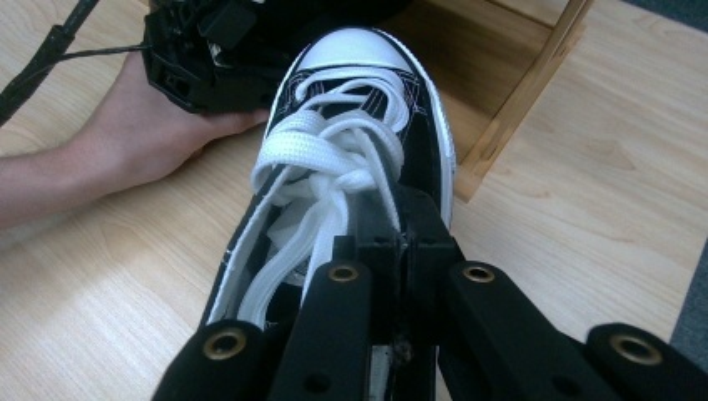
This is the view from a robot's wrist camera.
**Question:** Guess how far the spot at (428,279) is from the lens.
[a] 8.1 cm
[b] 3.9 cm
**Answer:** a

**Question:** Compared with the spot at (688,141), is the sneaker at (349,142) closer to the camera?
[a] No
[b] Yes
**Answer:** b

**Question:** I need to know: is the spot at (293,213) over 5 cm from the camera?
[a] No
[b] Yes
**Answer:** b

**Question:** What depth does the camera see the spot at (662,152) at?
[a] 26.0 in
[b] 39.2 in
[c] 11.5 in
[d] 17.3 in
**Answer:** c

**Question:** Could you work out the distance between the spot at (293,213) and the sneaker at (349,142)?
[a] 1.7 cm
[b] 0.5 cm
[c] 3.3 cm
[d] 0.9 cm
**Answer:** c

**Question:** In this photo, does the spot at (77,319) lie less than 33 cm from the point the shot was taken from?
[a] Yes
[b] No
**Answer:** a

